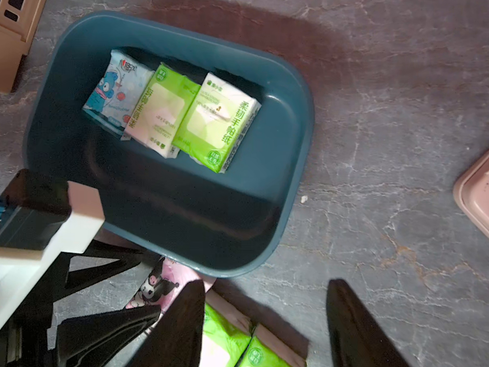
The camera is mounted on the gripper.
**Question:** Can you tell if your hand is to the right of the dark teal storage box at (209, 219)?
[1] Yes [2] No
**Answer:** 1

**Question:** moving the gripper 84 mm forward: do the fingertips end up short of the dark teal storage box at (209, 219)?
[1] No [2] Yes
**Answer:** 2

